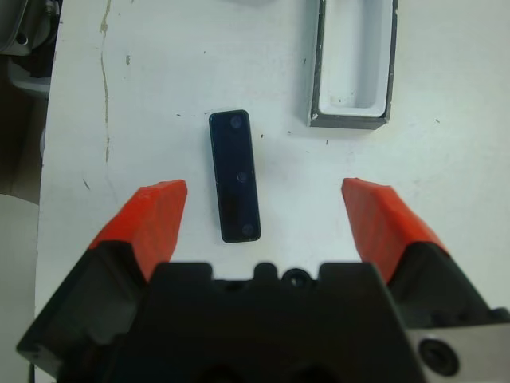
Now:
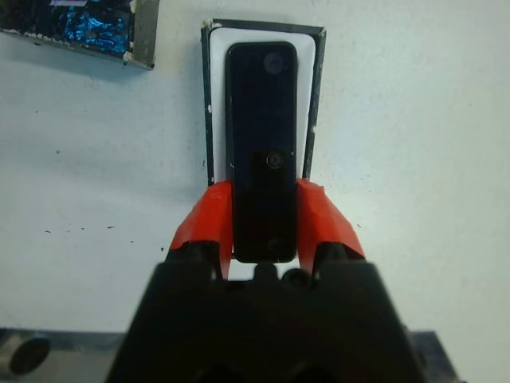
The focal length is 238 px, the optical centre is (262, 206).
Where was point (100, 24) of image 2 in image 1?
out of view
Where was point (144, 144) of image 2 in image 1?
[265, 45]
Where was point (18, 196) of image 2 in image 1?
[166, 83]
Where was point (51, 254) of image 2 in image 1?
[174, 135]
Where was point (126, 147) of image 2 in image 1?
[252, 47]
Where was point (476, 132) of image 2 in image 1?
out of view
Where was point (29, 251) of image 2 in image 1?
[157, 131]
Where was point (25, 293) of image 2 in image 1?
[140, 172]
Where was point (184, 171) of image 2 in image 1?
[290, 66]
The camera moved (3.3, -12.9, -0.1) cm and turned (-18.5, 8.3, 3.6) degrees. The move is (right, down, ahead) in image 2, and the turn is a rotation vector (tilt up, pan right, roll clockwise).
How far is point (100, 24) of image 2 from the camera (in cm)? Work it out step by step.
Match in image 1: out of view, so can't triangulate
Depth by eye ≈ 8.3 cm
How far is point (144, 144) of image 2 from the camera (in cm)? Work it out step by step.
Match in image 1: (265, 45)
Lens distortion: small
Without the rotation = (265, 45) rotated by (18.5, -8.3, -3.6) degrees = (208, -108)
Parallax in y = -108 − 144 = -252 px
Pixels from centre = -108 − 206 = -314 px
Depth = (focal length × move down − pixels from centre × move ahead) / parallax = (238 × (-12.9) − (-314) × (-0.1)) / (-252) = (-3070.2 − 31.4) / (-252) = -3101.6 / (-252) = 12.3 cm
